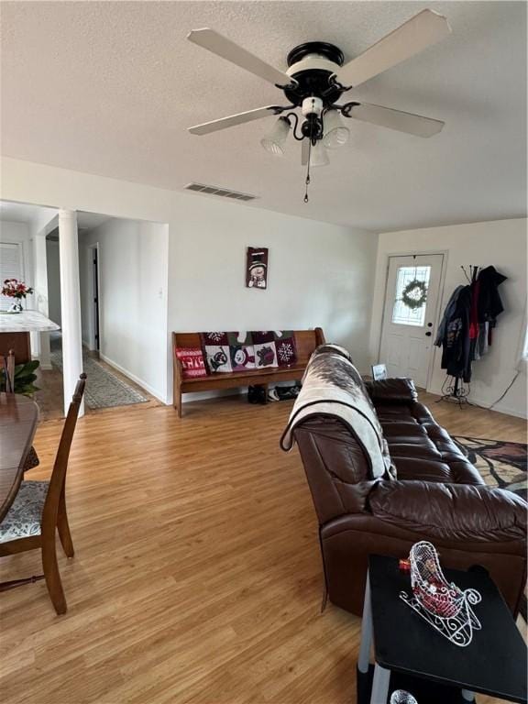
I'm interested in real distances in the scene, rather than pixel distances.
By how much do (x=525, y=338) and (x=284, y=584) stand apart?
169 inches

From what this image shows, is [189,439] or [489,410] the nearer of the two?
[189,439]

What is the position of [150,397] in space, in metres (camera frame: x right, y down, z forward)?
(-1.43, 0.57, 4.66)

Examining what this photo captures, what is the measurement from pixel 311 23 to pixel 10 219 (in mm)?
6603

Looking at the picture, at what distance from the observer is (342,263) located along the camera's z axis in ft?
18.8

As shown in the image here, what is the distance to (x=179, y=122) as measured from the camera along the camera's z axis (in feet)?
7.58

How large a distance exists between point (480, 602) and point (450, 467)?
113 cm

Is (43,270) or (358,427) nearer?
(358,427)

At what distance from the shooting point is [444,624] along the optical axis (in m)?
1.05

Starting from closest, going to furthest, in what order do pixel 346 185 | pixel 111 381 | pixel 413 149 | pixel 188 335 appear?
pixel 413 149 → pixel 346 185 → pixel 188 335 → pixel 111 381

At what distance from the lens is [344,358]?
2697 millimetres

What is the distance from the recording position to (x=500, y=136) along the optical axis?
7.56 ft

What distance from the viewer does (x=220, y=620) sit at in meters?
1.62

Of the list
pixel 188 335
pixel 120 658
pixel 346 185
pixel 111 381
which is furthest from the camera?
pixel 111 381

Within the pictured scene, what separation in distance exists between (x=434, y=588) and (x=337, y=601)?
27.2 inches

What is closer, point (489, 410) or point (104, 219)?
point (489, 410)

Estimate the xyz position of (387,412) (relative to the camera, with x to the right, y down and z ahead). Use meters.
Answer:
(1.03, 0.50, 3.07)

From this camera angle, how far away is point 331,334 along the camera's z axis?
5840 mm

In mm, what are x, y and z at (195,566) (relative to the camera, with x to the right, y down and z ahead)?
(-358, 1121, 1928)

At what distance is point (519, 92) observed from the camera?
1835mm

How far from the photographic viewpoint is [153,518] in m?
2.29

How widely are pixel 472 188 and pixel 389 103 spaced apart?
1802mm

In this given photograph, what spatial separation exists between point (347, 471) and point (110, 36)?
207 cm
